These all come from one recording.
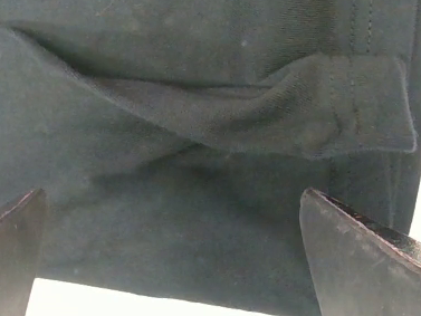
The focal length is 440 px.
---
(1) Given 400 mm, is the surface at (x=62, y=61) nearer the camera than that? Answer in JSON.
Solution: {"answer": true}
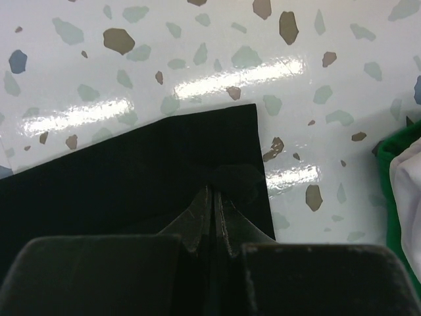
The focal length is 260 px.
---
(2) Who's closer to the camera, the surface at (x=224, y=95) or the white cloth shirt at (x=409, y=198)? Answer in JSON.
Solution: {"answer": "white cloth shirt at (x=409, y=198)"}
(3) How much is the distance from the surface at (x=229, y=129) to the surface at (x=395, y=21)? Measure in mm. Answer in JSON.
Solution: {"answer_mm": 129}
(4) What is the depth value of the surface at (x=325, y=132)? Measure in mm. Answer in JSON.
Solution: {"answer_mm": 181}
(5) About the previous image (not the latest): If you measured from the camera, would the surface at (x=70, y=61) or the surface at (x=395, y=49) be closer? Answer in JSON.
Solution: {"answer": "surface at (x=395, y=49)"}
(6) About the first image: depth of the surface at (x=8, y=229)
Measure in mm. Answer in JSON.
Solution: {"answer_mm": 112}
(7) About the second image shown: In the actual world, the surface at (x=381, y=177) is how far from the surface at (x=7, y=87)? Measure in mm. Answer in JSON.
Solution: {"answer_mm": 269}
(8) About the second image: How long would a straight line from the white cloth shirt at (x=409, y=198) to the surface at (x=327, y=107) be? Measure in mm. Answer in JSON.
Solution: {"answer_mm": 74}
